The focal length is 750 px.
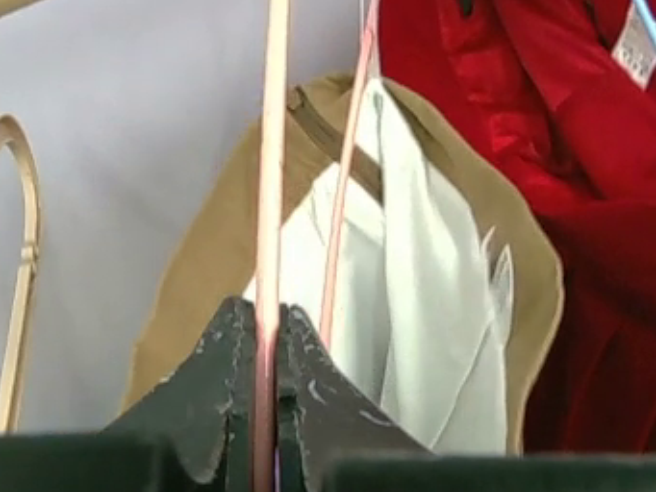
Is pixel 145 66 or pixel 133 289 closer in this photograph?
pixel 145 66

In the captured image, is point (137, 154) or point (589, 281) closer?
point (589, 281)

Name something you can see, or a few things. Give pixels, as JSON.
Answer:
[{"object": "pink hanger", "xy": [276, 43]}, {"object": "red dress", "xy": [645, 196]}]

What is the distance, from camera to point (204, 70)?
53.8cm

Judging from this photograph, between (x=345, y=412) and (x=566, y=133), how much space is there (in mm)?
335

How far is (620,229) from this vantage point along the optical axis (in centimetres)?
29.3

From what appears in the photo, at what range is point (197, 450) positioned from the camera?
7.7 cm

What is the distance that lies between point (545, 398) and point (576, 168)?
15.1cm

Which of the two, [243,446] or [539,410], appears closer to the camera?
[243,446]

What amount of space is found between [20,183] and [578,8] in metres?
0.38

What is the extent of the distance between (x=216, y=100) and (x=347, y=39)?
0.383 feet

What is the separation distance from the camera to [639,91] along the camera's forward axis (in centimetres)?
36.7

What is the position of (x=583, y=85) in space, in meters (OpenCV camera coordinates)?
(0.131, -0.083, 0.391)

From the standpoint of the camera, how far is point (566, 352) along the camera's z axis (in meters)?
0.46

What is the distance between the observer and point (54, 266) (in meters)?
0.57

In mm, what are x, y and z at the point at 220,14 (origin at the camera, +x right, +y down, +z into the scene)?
(-76, -163, 517)

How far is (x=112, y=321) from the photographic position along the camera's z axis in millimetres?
642

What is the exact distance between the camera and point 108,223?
576mm
